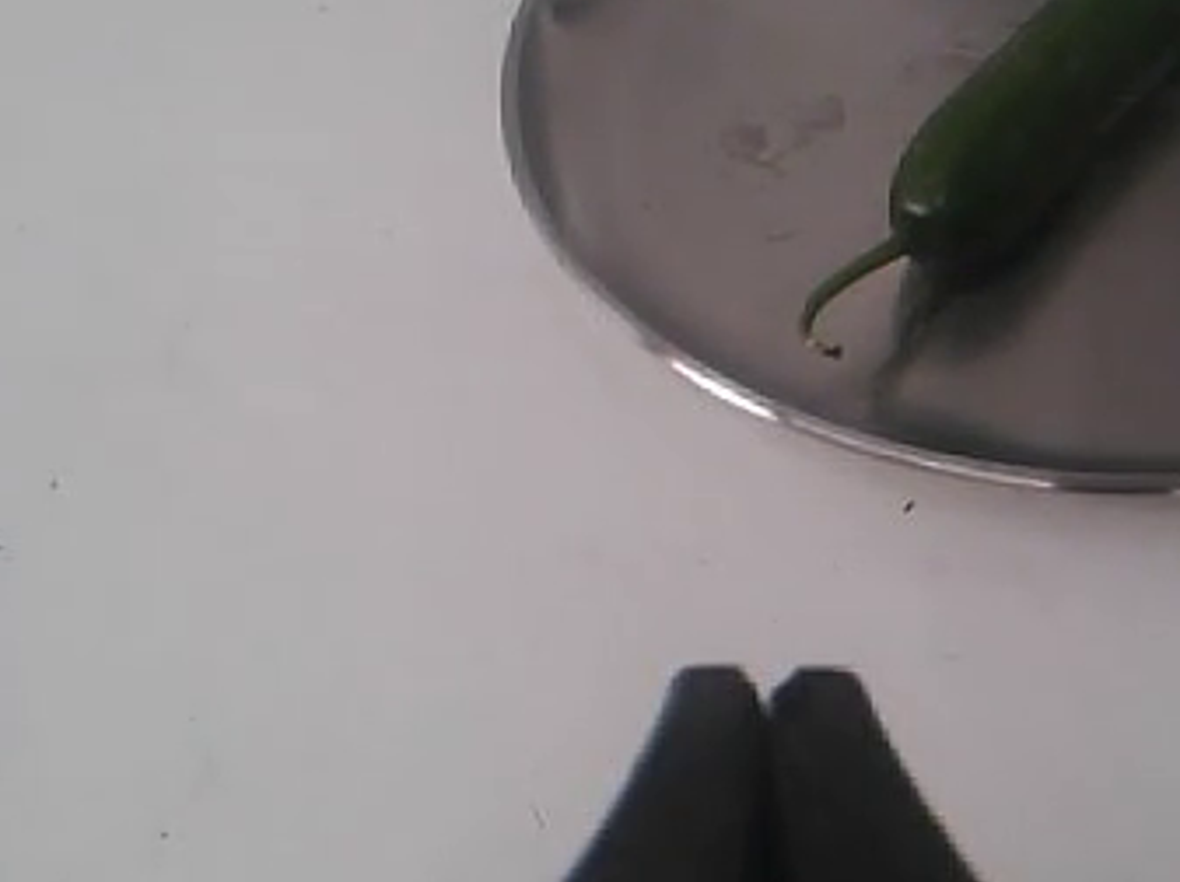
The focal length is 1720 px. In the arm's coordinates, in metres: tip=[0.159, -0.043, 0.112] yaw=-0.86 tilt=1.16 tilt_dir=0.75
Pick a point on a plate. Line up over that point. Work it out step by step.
Plate: pixel (681, 29)
Where the gripper would land: below the image
Offset right in the image: about -0.026 m
Offset up in the image: about 0.273 m
Image right, in the arm's axes = (cos(yaw), sin(yaw)) = (cos(-0.86), sin(-0.86)) = (0.652, -0.758)
Image up, in the arm's axes = (-sin(yaw), cos(yaw)) = (0.758, 0.652)
Move = offset right * image right + offset up * image up = -0.026 * (0.652, -0.758) + 0.273 * (0.758, 0.652) = (0.190, 0.198) m
Goal = tip + move = (0.159, -0.043) + (0.190, 0.198) = (0.349, 0.155) m
Distance to move = sqrt(0.190^2 + 0.198^2) = 0.274 m
Lined up already (within 0.02 m)? 0.274 >= 0.02, so no
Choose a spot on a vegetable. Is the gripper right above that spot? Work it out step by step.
Vegetable: pixel (1045, 113)
Where the gripper would land: below the image
Offset right in the image: about 0.049 m
Offset up in the image: about 0.207 m
Image right, in the arm's axes = (cos(yaw), sin(yaw)) = (cos(-0.86), sin(-0.86)) = (0.652, -0.758)
Image up, in the arm's axes = (-sin(yaw), cos(yaw)) = (0.758, 0.652)
Move = offset right * image right + offset up * image up = 0.049 * (0.652, -0.758) + 0.207 * (0.758, 0.652) = (0.189, 0.098) m
Goal = tip + move = (0.159, -0.043) + (0.189, 0.098) = (0.348, 0.055) m
Distance to move = sqrt(0.189^2 + 0.098^2) = 0.213 m
Lined up (within 0.02 m)? 0.213 >= 0.02, so no
